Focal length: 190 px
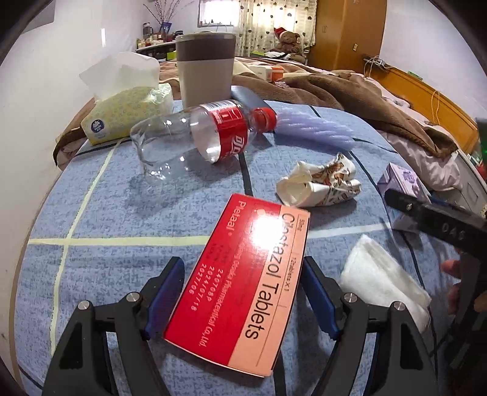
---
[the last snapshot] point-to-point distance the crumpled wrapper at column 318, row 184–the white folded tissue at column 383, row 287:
3.6 in.
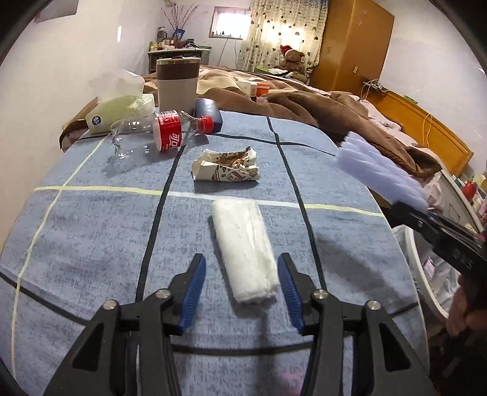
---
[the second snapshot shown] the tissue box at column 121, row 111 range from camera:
10.3 in.
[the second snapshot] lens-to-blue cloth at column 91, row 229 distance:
5.9 in.
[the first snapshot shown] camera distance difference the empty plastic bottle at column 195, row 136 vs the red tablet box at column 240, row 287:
2.0 in.
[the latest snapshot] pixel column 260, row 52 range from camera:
70.8 in.
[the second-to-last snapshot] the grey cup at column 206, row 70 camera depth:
7.5 in.
